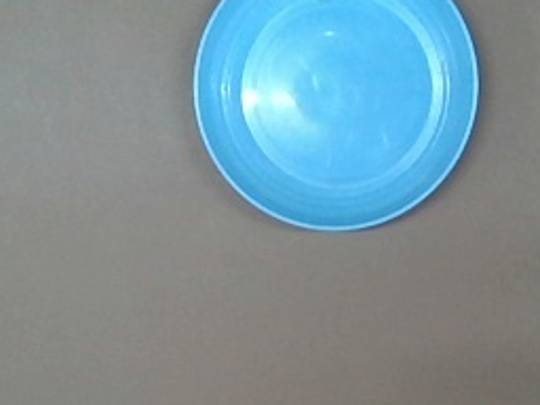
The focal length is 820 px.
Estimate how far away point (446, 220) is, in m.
0.61
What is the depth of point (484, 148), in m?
0.60
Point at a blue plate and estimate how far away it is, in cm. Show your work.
Location: (336, 76)
Edges: (195, 85), (477, 85)
Size in the image = 477 - 195 = 282 px
Physical size ~ 19.9 cm
Distance = focal length * physical size / size in the image = 820 * 19.9 / 282 = 57.9 cm
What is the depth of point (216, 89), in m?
0.59
